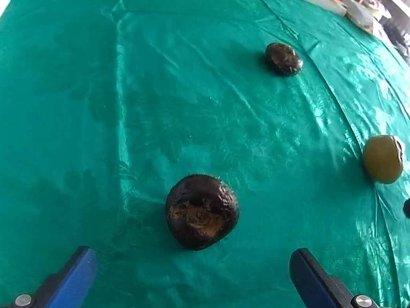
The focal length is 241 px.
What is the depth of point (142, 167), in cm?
15.4
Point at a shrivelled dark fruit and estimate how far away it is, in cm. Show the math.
Position in the image: (201, 211)
Edge pixels: (168, 229), (232, 191)
Span in pixels = sqrt((232 - 168)^2 + (229 - 191)^2) = 74 px
Physical span: about 4.0 cm
Depth = focal length * physical span / span in pixels = 241 * 4.0 / 74 = 13.0 cm
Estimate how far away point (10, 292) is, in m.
0.104
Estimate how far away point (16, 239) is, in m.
0.117
